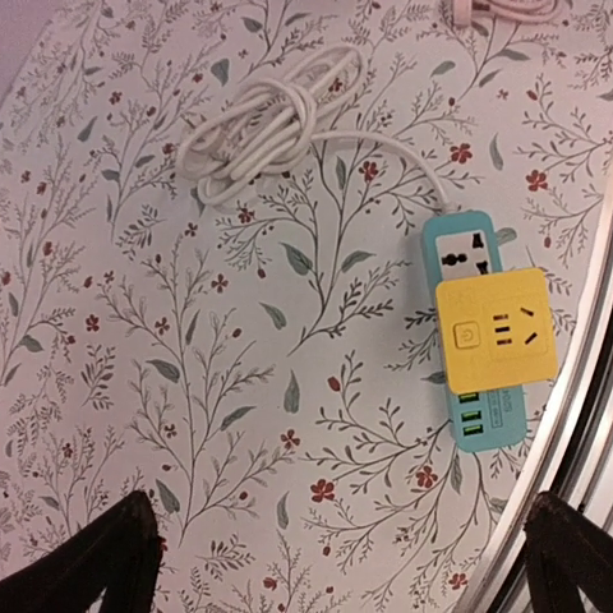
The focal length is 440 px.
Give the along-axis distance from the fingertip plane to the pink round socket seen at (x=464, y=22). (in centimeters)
32.6 centimeters
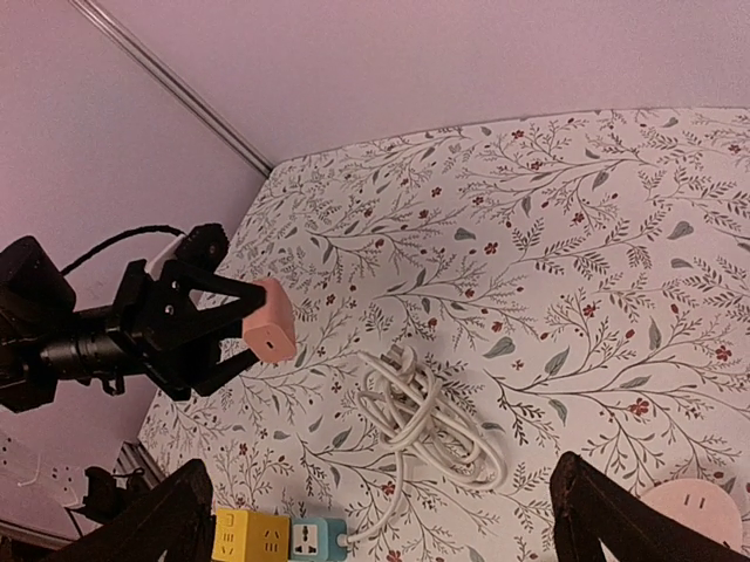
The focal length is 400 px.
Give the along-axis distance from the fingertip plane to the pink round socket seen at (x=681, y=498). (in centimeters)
5.1 centimeters
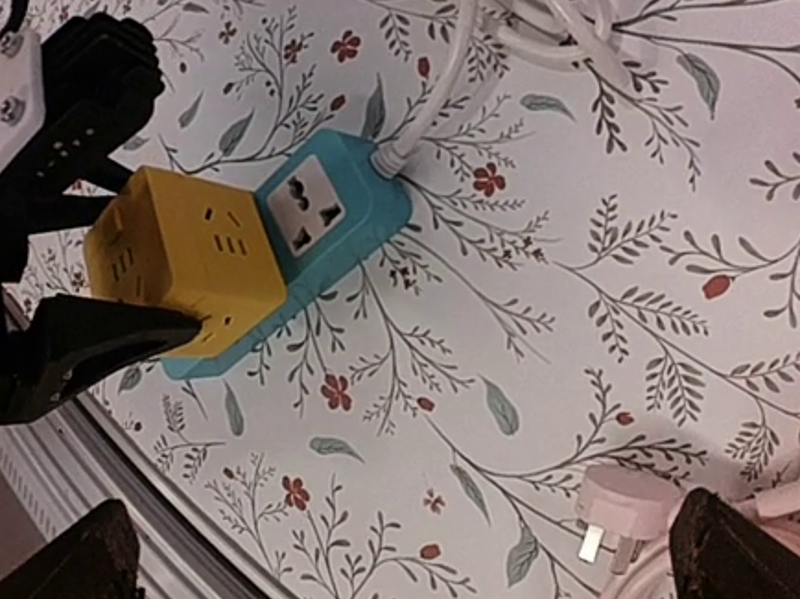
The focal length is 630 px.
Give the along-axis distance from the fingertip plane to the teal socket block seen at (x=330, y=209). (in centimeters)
17.8 centimeters
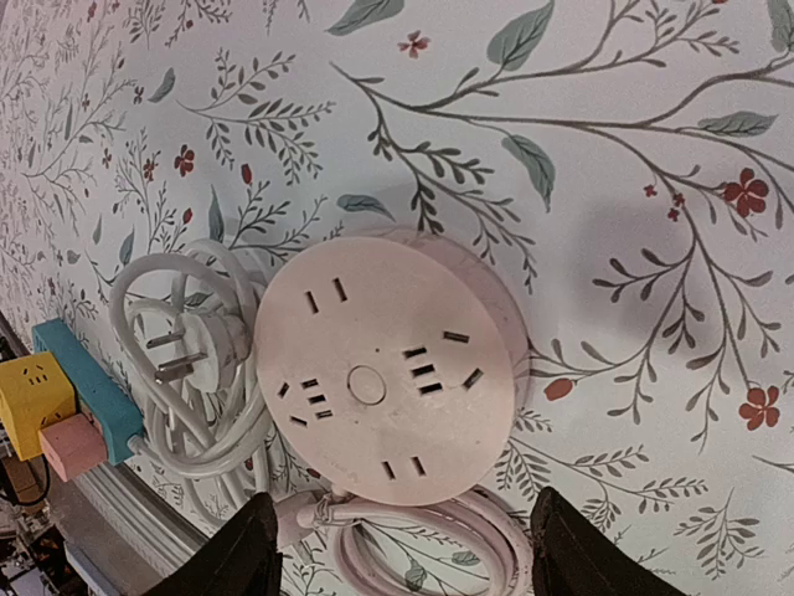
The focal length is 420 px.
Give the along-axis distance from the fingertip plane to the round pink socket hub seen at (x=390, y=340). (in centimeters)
5.1 centimeters
